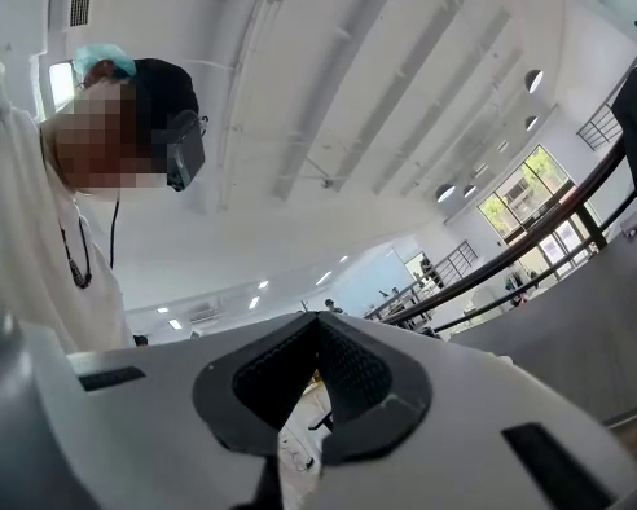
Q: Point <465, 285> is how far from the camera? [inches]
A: 31.8 inches
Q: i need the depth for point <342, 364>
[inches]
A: 3.7 inches
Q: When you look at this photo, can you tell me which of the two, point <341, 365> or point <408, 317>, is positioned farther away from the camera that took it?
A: point <408, 317>
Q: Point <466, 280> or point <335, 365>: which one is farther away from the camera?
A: point <466, 280>
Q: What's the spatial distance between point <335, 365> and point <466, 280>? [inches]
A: 39.0 inches
